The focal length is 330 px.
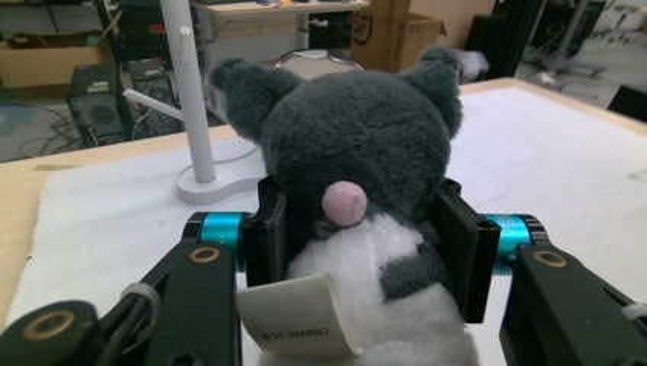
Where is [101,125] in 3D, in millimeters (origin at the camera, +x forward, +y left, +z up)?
(1333, 897, 229)

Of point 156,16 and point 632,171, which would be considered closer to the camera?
point 632,171

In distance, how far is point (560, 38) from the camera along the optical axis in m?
3.051

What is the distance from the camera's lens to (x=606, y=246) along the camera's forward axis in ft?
1.014

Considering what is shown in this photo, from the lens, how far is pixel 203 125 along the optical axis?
30.2cm

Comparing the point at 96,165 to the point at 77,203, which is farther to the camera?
the point at 96,165

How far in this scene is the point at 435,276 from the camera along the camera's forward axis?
0.077 metres

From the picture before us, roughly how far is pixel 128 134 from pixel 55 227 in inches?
51.67

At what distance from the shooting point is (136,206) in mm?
314

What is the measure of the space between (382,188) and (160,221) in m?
0.273

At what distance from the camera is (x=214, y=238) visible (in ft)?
0.264

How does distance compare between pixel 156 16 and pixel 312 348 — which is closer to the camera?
pixel 312 348

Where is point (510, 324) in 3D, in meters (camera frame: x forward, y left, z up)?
(0.073, -0.042, -0.032)

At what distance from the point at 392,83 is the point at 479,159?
39.3 centimetres

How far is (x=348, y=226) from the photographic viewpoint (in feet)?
0.264

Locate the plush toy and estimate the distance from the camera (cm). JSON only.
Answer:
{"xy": [359, 153], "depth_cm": 8.1}

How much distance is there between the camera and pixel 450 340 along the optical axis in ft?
0.247

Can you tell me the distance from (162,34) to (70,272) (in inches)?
102.90
